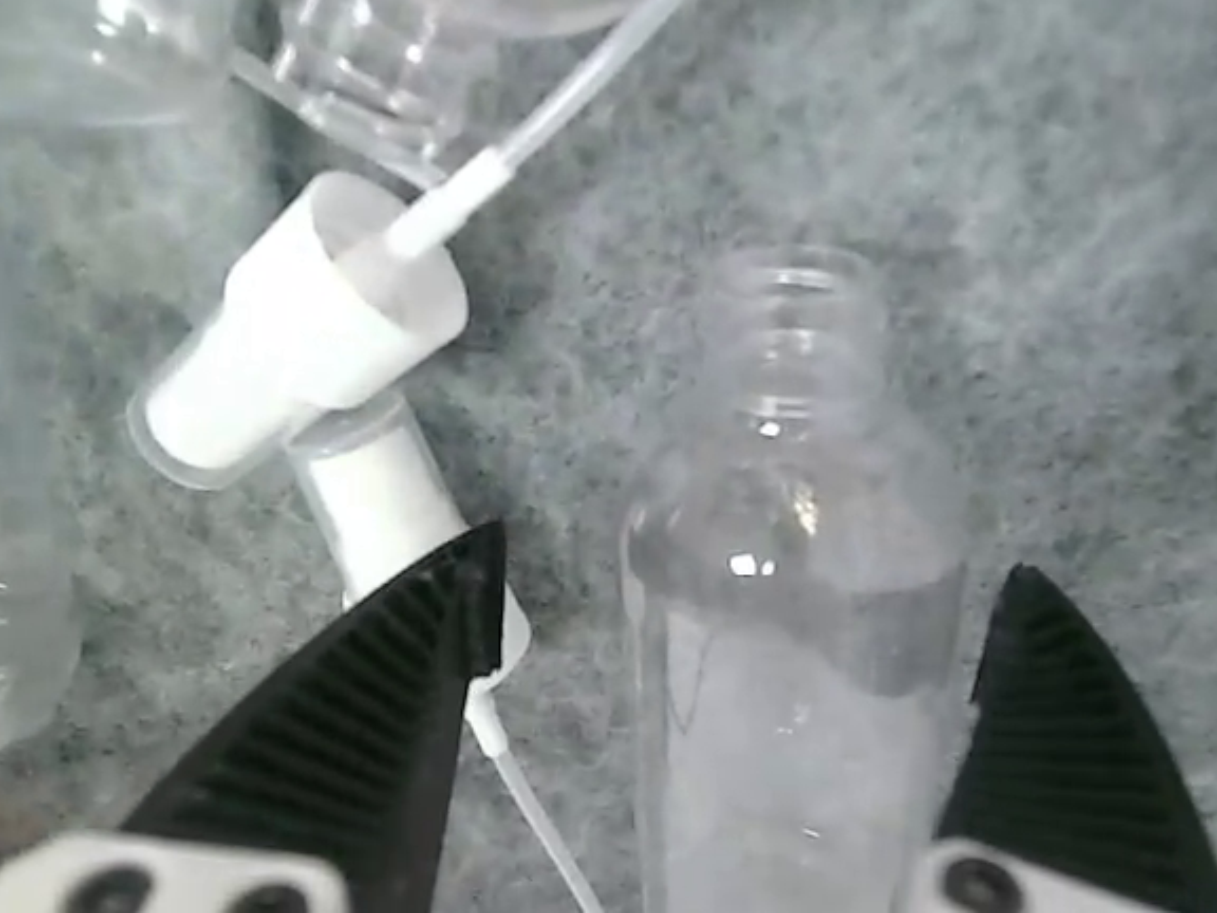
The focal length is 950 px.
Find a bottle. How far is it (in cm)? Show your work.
Pixel: (791, 533)
Endpoints: (624, 580), (960, 580)
Size in pixels = 960 - 624 = 336 px
Actual size ≈ 4.9 cm
Distance = focal length × actual size / size in pixels = 950 × 4.9 / 336 = 13.9 cm
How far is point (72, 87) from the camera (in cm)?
11.6
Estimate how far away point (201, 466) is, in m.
0.122
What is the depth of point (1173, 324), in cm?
12.1
